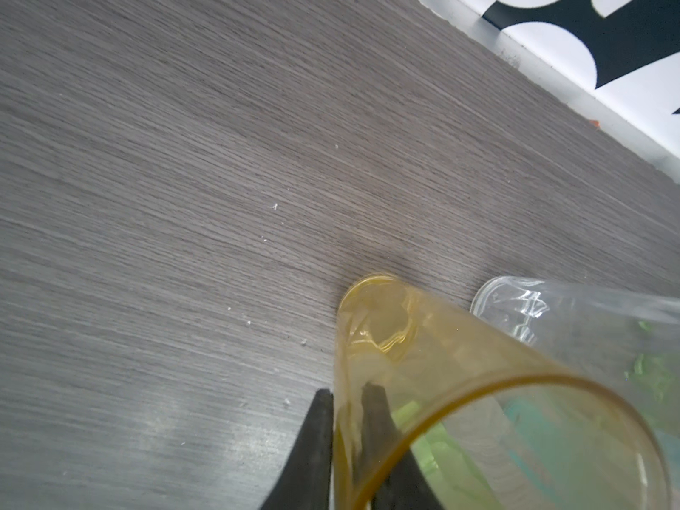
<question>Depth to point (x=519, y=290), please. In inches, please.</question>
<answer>9.0 inches</answer>
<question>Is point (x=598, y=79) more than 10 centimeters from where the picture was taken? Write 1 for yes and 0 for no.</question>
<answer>1</answer>
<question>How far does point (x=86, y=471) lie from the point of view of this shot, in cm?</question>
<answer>18.3 centimeters</answer>
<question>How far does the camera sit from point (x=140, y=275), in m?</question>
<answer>0.176 meters</answer>
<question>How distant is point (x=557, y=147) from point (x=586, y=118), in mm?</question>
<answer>36 millimeters</answer>
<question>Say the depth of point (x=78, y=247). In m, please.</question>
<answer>0.168 meters</answer>
